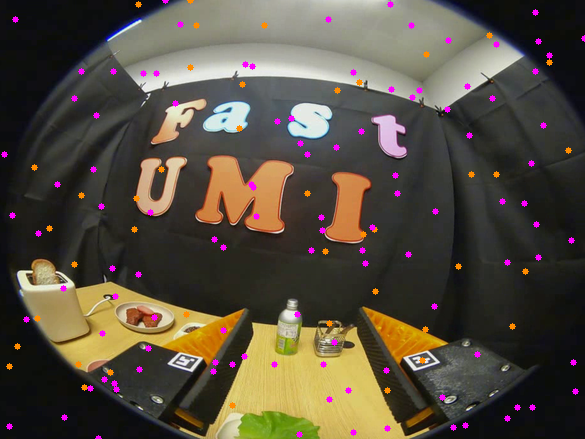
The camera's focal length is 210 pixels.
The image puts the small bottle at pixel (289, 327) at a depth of 45.0 centimeters.
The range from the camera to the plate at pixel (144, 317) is 44.2 centimeters.
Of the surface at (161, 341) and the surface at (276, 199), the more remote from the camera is the surface at (276, 199).
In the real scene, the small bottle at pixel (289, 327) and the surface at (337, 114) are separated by 104.1 centimeters, point to point.
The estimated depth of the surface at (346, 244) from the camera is 80.1 centimeters.
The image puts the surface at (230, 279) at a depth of 78.6 centimeters.
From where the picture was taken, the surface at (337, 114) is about 90.1 centimeters away.
